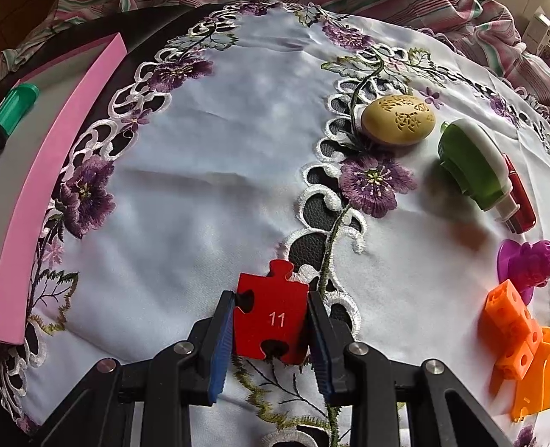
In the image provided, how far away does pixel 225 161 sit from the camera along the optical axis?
156 mm

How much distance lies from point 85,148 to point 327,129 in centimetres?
18.2

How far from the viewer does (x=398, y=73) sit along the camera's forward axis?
0.720 feet

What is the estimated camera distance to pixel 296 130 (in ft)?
0.564

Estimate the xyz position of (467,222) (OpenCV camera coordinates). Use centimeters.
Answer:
(13.9, -0.1, 15.2)

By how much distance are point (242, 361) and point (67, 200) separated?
0.150 m

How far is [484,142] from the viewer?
125 millimetres

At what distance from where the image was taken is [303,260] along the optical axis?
0.439 feet

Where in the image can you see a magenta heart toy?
[530, 266]

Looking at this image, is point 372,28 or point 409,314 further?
point 372,28

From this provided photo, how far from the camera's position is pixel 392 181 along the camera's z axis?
160 mm

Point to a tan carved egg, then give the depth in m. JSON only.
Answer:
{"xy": [399, 119], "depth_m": 0.156}

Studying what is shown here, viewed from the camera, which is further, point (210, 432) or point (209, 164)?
point (209, 164)

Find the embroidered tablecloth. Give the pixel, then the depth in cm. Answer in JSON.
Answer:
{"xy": [212, 170], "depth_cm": 15.2}

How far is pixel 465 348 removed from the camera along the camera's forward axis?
114mm

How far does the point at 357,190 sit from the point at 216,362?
125 mm

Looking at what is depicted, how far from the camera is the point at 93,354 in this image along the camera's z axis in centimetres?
10.0

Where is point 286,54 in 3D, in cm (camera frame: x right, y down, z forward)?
(1.2, -16.4, 21.4)

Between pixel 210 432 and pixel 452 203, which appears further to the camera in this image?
pixel 452 203

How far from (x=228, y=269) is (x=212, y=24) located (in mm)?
292
